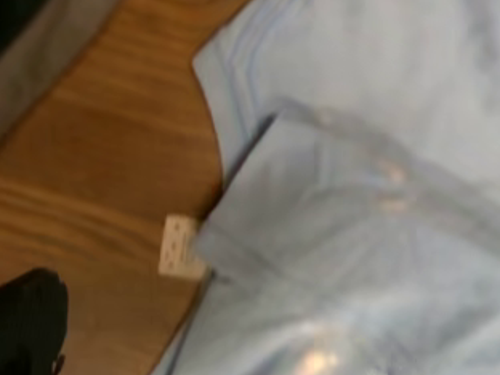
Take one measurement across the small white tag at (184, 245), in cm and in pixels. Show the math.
Real span: about 2.9 cm
Endpoints: (181, 280), (188, 216)
Span in pixels = sqrt((188 - 181)^2 + (280 - 216)^2) = 64 px
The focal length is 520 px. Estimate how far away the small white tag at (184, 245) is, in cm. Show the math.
Depth = focal length * real span / span in pixels = 520 * 2.9 / 64 = 23.6 cm
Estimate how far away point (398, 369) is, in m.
0.247
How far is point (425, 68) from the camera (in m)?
0.246
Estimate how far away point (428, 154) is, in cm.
24.7
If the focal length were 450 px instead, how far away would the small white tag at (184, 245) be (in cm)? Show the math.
Depth = focal length * real span / span in pixels = 450 * 2.9 / 64 = 20.4 cm
